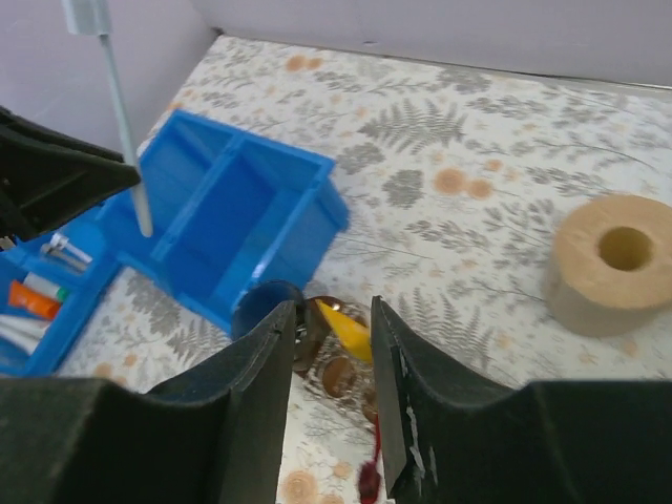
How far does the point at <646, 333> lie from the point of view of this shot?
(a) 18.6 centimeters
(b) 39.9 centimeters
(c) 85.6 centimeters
b

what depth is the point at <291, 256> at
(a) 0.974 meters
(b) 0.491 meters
b

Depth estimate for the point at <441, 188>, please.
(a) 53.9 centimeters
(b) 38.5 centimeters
a

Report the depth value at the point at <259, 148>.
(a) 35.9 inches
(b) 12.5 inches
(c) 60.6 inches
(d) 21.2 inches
d

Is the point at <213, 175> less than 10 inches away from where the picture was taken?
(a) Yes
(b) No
b

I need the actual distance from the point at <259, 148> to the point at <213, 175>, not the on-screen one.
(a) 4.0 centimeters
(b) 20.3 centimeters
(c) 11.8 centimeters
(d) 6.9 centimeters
d

